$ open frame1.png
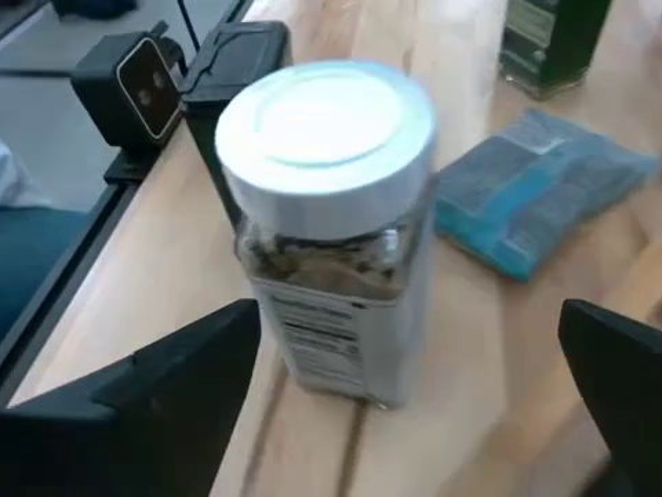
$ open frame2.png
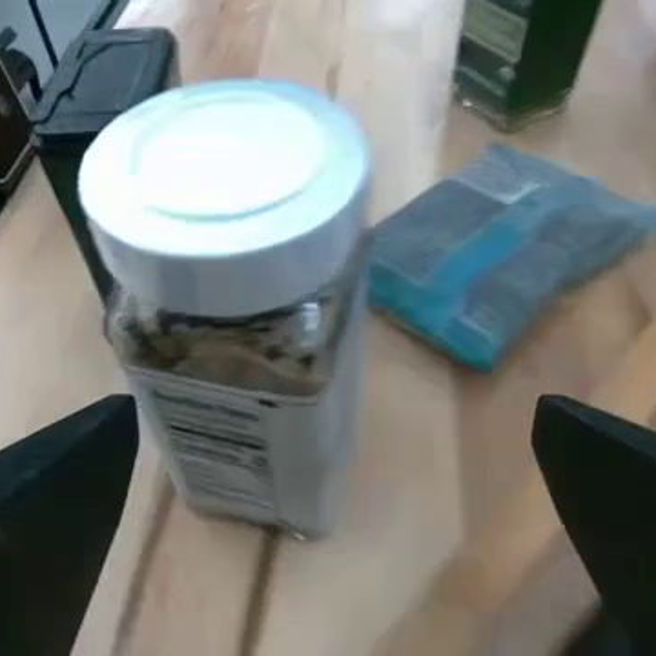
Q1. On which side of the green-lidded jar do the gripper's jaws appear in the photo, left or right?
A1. Left

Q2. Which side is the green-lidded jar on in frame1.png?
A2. Right

